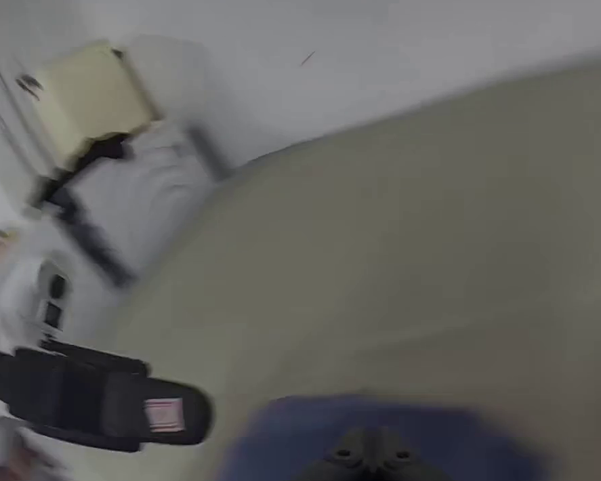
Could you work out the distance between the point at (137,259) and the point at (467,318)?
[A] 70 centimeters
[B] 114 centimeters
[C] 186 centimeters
B
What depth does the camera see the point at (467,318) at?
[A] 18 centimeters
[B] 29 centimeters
B
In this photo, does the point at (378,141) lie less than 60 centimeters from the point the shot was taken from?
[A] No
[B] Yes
A
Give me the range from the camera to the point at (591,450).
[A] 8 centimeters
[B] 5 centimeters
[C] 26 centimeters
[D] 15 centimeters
D
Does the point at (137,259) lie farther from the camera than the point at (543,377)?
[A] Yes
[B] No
A
